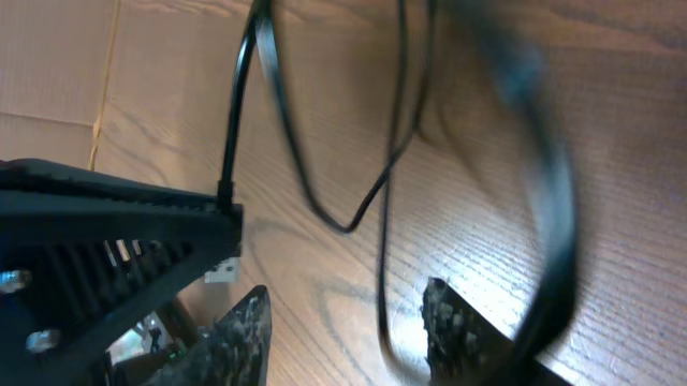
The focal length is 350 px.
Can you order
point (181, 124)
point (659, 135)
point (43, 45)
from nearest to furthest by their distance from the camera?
point (659, 135), point (181, 124), point (43, 45)

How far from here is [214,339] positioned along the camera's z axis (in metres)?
0.07

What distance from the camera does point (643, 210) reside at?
16.1 centimetres

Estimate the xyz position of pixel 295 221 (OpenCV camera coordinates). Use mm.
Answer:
(-41, 27, 319)

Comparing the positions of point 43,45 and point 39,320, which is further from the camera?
point 43,45

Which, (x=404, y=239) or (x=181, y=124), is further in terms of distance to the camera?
(x=181, y=124)

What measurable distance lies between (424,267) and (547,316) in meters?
0.07

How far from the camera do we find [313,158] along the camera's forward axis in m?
0.31

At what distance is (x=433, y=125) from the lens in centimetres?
23.3

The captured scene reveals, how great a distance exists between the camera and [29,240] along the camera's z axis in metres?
0.09

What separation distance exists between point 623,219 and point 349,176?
0.17 m

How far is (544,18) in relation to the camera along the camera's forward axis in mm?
191

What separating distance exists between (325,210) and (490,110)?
0.487 ft

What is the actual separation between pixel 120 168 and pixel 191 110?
11.37 inches

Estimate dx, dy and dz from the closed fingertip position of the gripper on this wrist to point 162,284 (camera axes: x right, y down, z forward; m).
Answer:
(-0.061, -0.003, 0.024)

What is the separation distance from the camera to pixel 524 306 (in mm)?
192

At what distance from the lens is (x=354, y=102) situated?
27.8 centimetres

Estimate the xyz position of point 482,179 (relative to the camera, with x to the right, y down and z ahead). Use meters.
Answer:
(0.086, -0.007, 0.210)

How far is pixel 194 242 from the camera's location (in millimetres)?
121

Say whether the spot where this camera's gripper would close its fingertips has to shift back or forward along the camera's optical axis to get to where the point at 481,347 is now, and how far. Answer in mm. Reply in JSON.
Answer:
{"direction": "back", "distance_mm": 33}

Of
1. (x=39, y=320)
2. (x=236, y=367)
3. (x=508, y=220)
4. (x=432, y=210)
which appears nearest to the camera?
(x=236, y=367)

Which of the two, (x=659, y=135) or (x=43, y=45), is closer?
(x=659, y=135)

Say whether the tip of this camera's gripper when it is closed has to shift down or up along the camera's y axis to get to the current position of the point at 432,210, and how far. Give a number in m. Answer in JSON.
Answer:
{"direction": "up", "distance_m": 0.022}

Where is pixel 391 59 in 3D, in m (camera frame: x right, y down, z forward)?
(0.038, -0.098, 0.256)

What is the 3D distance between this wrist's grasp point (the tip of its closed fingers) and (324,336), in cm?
21.5

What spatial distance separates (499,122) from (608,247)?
0.09 metres

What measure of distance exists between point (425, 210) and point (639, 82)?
12.8cm
